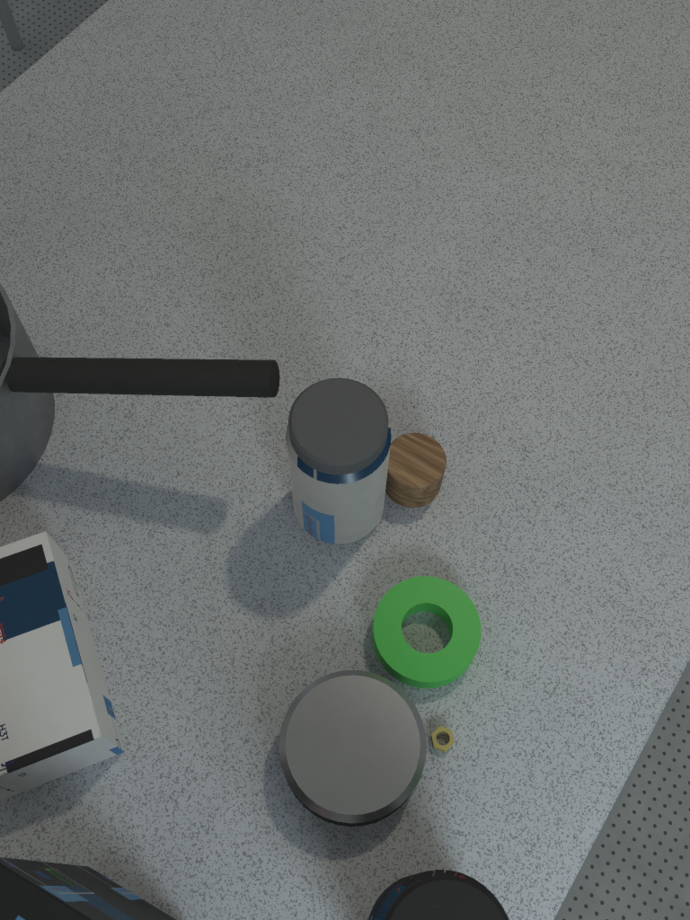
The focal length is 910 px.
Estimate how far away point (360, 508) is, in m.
0.554
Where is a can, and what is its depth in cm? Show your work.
Position in the image: (352, 747)
Endpoints: (298, 694), (405, 800)
Size in pixels = sqrt((405 - 298)^2 + (800 - 694)^2) = 151 px
Actual size ≈ 8.4 cm
Distance = focal length * actual size / size in pixels = 910 * 8.4 / 151 = 50.6 cm
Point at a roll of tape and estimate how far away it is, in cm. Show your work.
Position in the image: (440, 605)
Endpoints: (400, 681), (450, 582)
Size in pixels = sqrt((450 - 400)^2 + (681 - 582)^2) = 111 px
Actual size ≈ 6.9 cm
Distance = focal length * actual size / size in pixels = 910 * 6.9 / 111 = 56.6 cm
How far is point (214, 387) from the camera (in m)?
0.527
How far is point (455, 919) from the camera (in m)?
0.393
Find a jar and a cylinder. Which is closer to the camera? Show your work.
Jar: pixel (338, 459), depth ≈ 49.6 cm
Cylinder: pixel (415, 470), depth ≈ 59.2 cm
Comparison: 49.6 < 59.2
Answer: jar
